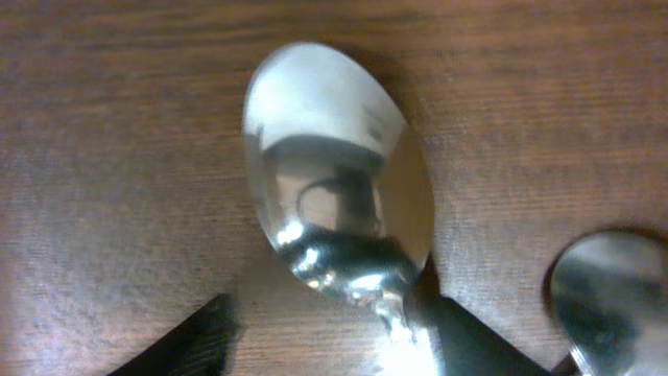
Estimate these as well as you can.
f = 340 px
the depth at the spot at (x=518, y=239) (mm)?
94 millimetres

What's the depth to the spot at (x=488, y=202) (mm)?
92 millimetres

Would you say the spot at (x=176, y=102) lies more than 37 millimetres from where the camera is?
yep

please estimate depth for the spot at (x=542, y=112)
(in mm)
87 millimetres

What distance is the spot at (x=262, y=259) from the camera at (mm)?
95 millimetres

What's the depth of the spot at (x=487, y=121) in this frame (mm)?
87 millimetres

